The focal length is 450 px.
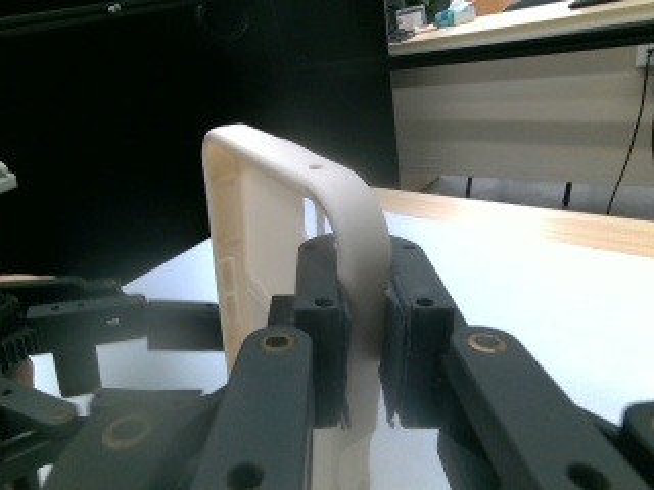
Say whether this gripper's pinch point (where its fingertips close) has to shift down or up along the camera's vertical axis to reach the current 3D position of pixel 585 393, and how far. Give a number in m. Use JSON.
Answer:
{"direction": "down", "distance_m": 0.077}

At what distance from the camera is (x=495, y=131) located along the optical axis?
1503 millimetres

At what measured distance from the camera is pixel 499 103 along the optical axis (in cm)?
144.8

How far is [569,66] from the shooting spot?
4.164ft

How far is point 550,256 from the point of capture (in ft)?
1.21

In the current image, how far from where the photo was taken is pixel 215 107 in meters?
1.45

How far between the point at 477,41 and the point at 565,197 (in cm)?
94.9

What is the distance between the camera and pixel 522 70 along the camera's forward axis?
53.31 inches

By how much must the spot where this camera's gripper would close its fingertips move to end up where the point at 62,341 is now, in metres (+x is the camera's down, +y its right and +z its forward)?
(0.036, -0.122, 0.078)

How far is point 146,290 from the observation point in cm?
47.6

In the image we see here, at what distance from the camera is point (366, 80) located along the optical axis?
4.342 feet

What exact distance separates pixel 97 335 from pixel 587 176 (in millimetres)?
1510

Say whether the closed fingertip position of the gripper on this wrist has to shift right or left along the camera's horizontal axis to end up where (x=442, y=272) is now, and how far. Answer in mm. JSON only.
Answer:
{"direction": "right", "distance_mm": 93}

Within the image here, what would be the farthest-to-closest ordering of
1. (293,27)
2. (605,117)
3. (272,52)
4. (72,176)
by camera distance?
(272,52) → (293,27) → (605,117) → (72,176)

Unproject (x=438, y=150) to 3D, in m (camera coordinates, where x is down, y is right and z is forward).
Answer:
(-0.359, 0.419, 1.681)

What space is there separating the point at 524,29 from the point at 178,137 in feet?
3.49

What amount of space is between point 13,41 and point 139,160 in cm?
40.4

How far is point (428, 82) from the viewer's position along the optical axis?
5.159ft

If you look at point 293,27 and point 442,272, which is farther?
point 293,27

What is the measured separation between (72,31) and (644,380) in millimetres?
1330

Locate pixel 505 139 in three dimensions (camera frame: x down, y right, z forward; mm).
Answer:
(-352, 597, 1491)

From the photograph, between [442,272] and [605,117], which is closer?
[442,272]

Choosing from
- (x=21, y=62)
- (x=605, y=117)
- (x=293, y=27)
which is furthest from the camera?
(x=293, y=27)

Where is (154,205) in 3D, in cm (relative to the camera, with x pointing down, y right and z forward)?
(-12.3, -53.1, 135.0)

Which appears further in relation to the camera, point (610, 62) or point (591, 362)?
point (610, 62)

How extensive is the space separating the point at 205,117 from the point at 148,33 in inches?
11.31

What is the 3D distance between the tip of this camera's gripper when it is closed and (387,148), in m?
1.33
